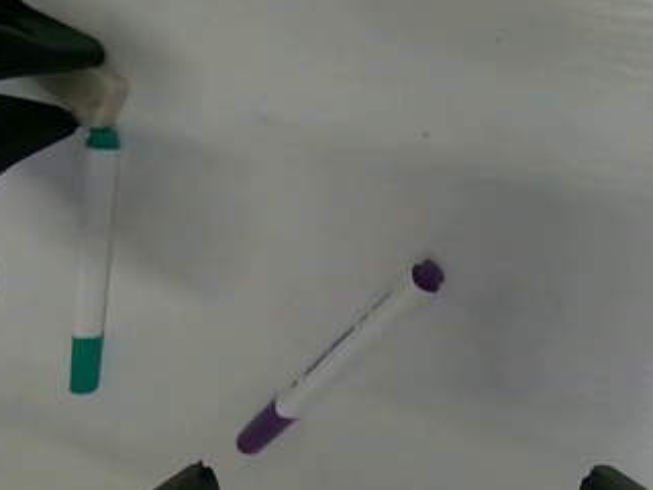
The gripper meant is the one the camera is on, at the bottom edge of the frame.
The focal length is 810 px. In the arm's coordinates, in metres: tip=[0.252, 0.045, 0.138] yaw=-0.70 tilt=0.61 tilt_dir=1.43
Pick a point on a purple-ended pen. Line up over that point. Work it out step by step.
Purple-ended pen: at (423, 282)
Spot straight below the gripper: (554, 286)
Gap right in the image: about -0.047 m
Gap up in the image: about -0.002 m
Image right, in the arm's axes = (cos(yaw), sin(yaw)) = (cos(-0.70), sin(-0.70)) = (0.765, -0.644)
Image up, in the arm's axes = (-sin(yaw), cos(yaw)) = (0.644, 0.765)
Move = gap right * image right + gap up * image up = -0.047 * (0.765, -0.644) + (-0.002) * (0.644, 0.765) = (-0.037, 0.029) m
Goal = tip + move = (0.252, 0.045) + (-0.037, 0.029) = (0.215, 0.074) m
Distance to move = sqrt((-0.037)^2 + 0.029^2) = 0.047 m
Already lined up (within 0.02 m)? 0.047 >= 0.02, so no
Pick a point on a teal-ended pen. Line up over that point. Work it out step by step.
Teal-ended pen: at (105, 141)
Spot straight below the gripper: (554, 286)
Gap right in the image: about -0.182 m
Gap up in the image: about 0.047 m
Image right, in the arm's axes = (cos(yaw), sin(yaw)) = (cos(-0.70), sin(-0.70)) = (0.765, -0.644)
Image up, in the arm's axes = (-sin(yaw), cos(yaw)) = (0.644, 0.765)
Move = gap right * image right + gap up * image up = -0.182 * (0.765, -0.644) + 0.047 * (0.644, 0.765) = (-0.109, 0.153) m
Goal = tip + move = (0.252, 0.045) + (-0.109, 0.153) = (0.143, 0.198) m
Distance to move = sqrt((-0.109)^2 + 0.153^2) = 0.188 m
Already lined up (within 0.02 m)? 0.188 >= 0.02, so no
